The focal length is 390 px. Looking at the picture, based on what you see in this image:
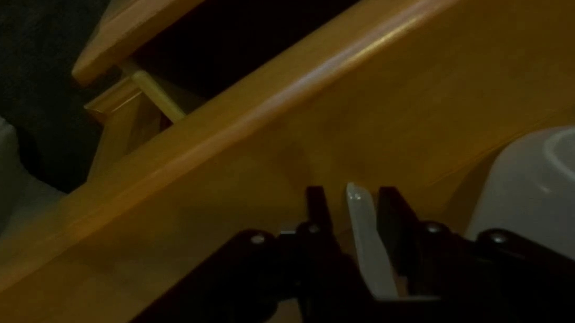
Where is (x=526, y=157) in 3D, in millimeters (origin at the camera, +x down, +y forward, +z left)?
(-2, 170, -105)

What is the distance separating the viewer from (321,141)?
16.3 cm

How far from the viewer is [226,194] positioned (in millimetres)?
171

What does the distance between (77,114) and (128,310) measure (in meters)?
0.90

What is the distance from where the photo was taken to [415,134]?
17.1cm

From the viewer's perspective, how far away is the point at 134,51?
0.24 meters

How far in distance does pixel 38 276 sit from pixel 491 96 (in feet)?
0.71

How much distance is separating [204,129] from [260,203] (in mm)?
42

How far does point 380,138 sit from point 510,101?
60mm

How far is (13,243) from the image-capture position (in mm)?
187

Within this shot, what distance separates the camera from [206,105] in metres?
0.17

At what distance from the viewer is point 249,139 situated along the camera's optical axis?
0.16 m

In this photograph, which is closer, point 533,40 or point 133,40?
point 533,40

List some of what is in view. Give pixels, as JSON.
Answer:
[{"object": "pale strip", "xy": [367, 241]}]

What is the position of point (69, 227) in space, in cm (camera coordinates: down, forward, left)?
(3.0, 17.2, 9.8)

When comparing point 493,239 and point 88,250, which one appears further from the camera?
point 88,250

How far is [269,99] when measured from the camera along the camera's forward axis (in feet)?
0.51

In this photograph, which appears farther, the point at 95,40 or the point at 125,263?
the point at 95,40
